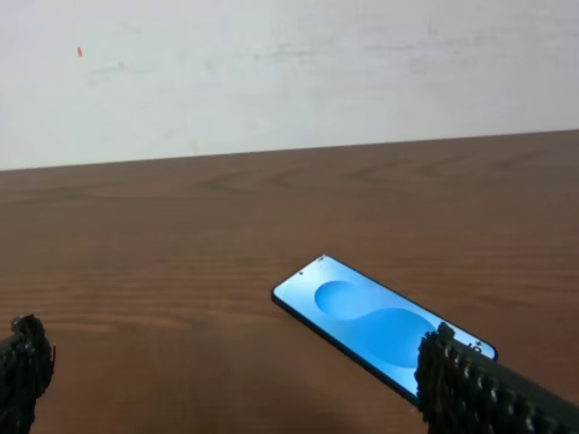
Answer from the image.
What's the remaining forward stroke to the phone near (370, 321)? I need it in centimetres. About 16.5 cm.
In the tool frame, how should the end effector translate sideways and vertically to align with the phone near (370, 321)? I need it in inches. 4.2 in right, 5.2 in down.
